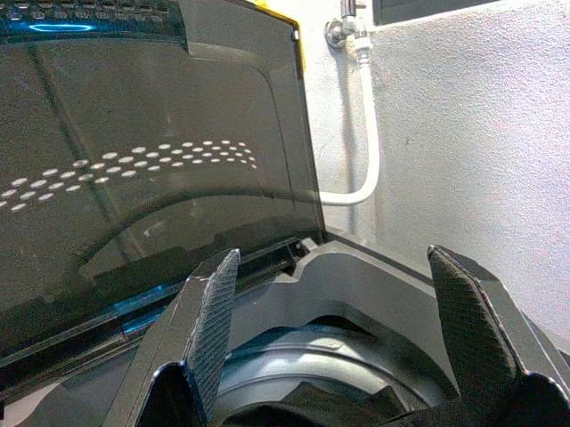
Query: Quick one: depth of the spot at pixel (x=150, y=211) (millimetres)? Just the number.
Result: 329
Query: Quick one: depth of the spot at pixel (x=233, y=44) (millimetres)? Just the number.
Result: 337
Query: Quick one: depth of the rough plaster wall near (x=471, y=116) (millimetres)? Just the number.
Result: 602
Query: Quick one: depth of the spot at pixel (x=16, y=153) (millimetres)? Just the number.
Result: 258
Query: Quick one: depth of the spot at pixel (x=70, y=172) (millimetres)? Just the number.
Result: 282
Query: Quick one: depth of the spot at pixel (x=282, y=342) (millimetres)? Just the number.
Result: 444
